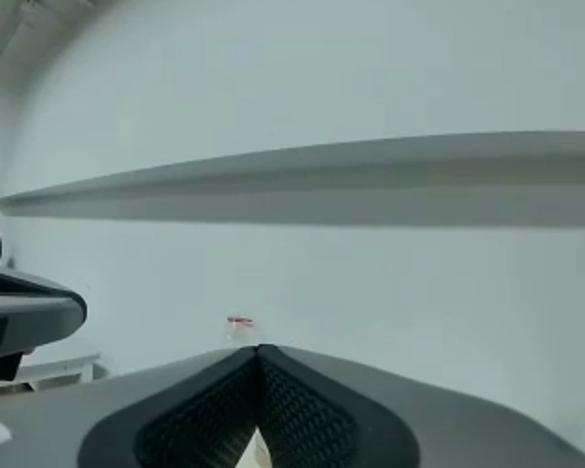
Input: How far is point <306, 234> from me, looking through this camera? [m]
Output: 0.741 m
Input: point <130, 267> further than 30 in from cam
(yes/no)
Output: yes
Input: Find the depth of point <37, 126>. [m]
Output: 1.525 m
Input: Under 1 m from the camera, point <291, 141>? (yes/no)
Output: yes
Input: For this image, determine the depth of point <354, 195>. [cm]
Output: 70.0 cm
